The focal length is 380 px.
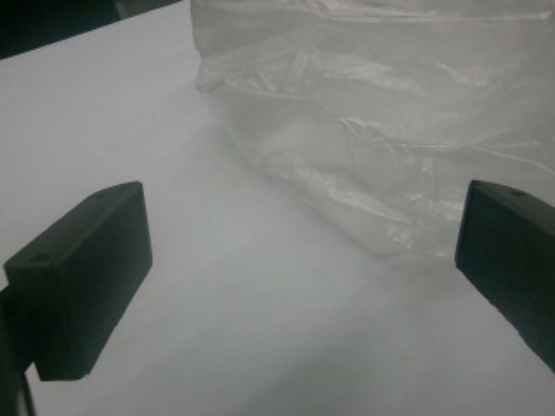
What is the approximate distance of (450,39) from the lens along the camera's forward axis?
142mm

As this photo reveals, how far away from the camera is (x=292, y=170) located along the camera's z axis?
172mm

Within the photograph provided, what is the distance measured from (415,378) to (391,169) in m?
0.07

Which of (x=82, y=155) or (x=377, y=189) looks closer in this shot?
(x=377, y=189)

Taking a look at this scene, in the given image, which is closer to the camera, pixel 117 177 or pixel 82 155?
pixel 117 177

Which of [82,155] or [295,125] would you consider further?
[82,155]

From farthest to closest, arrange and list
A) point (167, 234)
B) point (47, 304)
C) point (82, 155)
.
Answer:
point (82, 155) → point (167, 234) → point (47, 304)

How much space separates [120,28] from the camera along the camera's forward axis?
0.39 meters

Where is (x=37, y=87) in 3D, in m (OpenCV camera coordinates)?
(-0.201, -0.101, 0.314)

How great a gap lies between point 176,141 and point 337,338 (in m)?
0.16

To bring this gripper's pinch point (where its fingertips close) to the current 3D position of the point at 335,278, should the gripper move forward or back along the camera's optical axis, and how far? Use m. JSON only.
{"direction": "forward", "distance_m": 0.040}

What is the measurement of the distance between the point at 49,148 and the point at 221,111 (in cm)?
13.1

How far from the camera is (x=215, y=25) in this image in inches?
6.93

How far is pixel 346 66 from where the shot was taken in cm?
15.6

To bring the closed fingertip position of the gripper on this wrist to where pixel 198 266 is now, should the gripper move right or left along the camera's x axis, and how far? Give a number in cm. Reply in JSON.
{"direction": "left", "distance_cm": 4.5}

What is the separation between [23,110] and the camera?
0.29 meters

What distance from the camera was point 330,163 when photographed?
0.16m

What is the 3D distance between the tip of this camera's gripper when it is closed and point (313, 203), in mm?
61

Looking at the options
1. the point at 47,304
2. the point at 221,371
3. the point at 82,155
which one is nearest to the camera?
the point at 47,304

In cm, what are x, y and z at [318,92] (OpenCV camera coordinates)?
(1.8, -5.0, 16.3)

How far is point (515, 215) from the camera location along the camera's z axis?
3.08 inches

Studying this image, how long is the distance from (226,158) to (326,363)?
12.7cm

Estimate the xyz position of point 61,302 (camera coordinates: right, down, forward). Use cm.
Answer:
(-3.8, 1.7, 6.6)

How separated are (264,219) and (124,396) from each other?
90 mm

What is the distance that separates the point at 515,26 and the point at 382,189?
2.98 inches

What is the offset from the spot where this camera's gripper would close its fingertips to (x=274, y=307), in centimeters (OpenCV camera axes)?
(-1.1, 3.6, 3.4)

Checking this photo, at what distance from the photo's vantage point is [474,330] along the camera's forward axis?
0.428 feet
